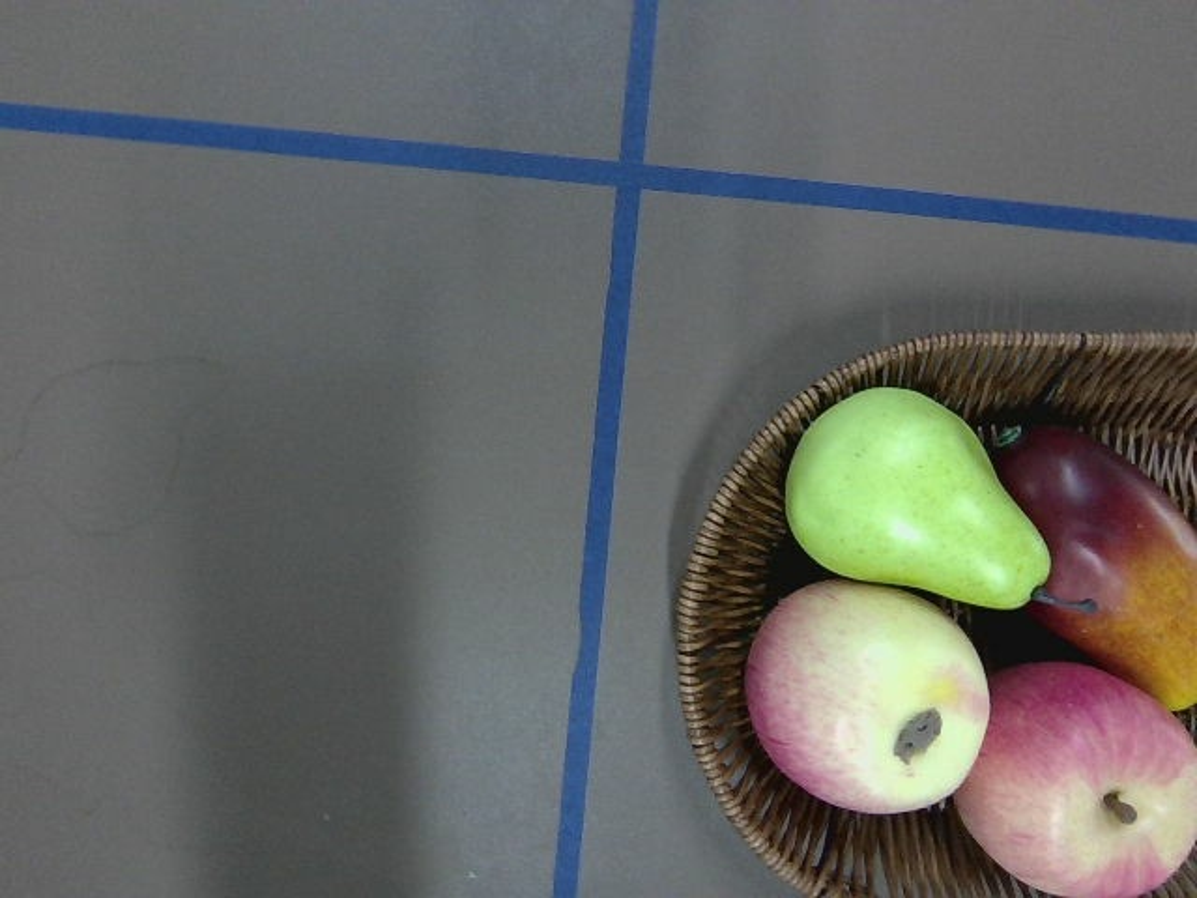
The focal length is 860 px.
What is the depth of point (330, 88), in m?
0.34
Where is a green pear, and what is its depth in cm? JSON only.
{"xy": [894, 496], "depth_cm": 29.6}
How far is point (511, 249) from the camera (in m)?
0.35
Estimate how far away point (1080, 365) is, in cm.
33.3
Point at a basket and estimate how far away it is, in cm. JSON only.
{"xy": [1124, 388], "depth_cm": 34.3}
